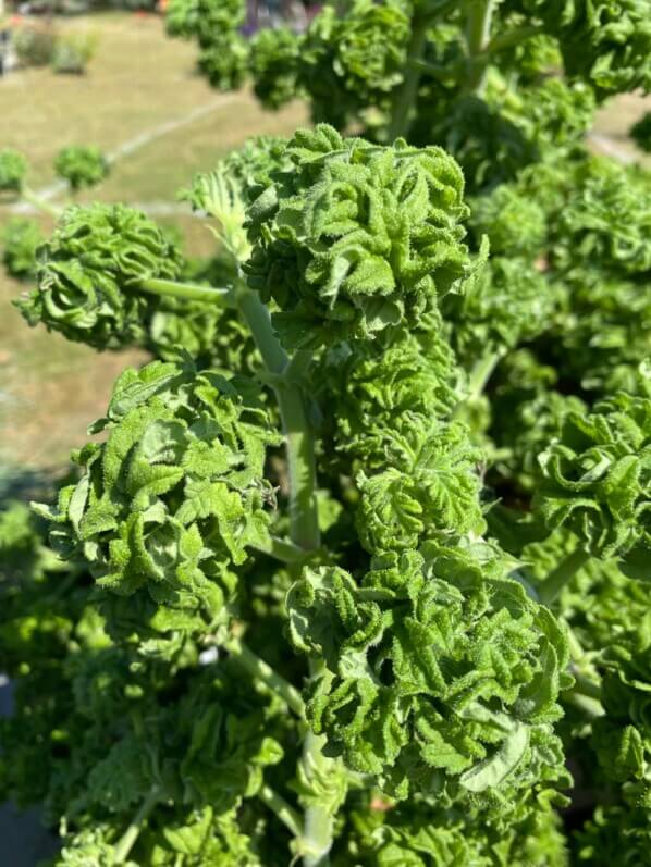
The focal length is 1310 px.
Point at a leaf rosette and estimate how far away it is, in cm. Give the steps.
Location: (171, 493)
Edge pixels: (145, 628), (195, 371)
Apparent size = sqrt((195 - 145)**2 + (628 - 371)**2) = 262 px
Actual size ~ 6.9 cm
Distance = focal length * actual size / apparent size = 1310 * 6.9 / 262 = 34.5 cm
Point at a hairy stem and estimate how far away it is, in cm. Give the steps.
Location: (296, 533)
Edge pixels: (248, 289), (327, 864)
Apparent size = sqrt((327 - 248)**2 + (864 - 289)**2) = 580 px
Actual size ~ 18.5 cm
Distance = focal length * actual size / apparent size = 1310 * 18.5 / 580 = 41.8 cm
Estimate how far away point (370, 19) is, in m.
0.526
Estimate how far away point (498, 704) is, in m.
0.335
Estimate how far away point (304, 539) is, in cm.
43.0
